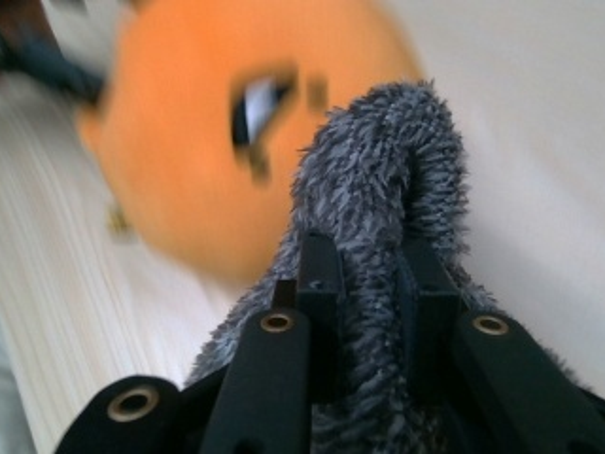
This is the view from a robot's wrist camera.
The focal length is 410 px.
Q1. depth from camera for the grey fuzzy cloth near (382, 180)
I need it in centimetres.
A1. That's 9.6 cm.

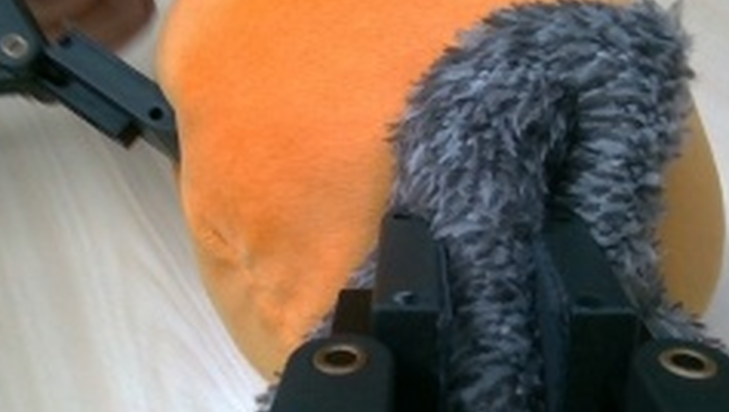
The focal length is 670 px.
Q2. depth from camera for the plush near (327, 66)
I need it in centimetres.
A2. That's 13.2 cm.

